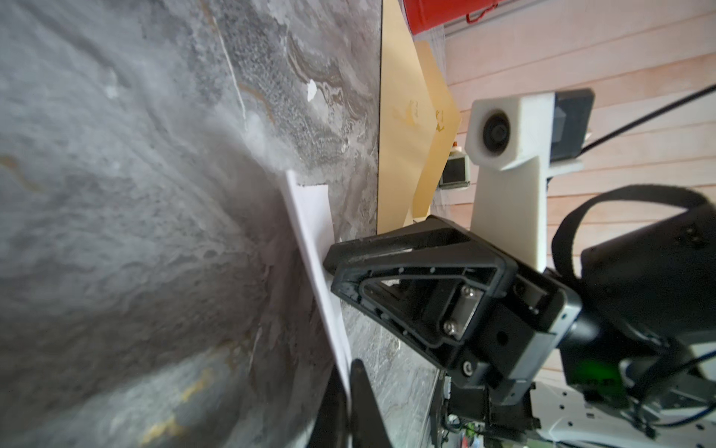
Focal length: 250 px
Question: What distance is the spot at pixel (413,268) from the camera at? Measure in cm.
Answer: 12.4

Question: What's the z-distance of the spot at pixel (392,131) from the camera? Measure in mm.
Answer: 217

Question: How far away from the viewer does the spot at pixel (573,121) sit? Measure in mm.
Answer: 114

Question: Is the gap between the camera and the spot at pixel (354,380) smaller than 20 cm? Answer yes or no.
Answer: Yes

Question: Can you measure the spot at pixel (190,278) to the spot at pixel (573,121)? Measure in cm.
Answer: 16.5

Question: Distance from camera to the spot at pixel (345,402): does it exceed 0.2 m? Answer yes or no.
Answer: No

